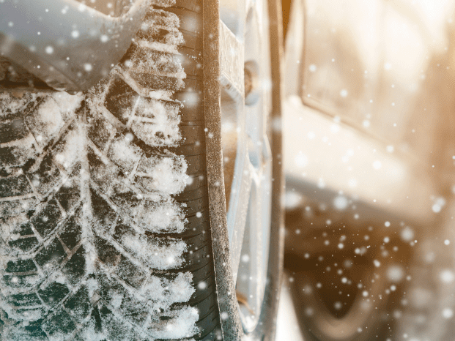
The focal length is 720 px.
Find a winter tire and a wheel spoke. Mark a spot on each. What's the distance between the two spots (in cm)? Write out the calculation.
Winter tire: pixel (437, 254), depth ≈ 99.8 cm
Wheel spoke: pixel (239, 203), depth ≈ 72.1 cm
Difference across the image ≈ 29.1 cm
Depth difference = 99.8 - 72.1 = 27.7 cm
Distance = √(difference across the image² + depth difference²) = √(29.1² + 27.7²) = 40.2 cm
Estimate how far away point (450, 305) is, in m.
0.994
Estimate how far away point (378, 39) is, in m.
0.915
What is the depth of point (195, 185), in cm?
52.0
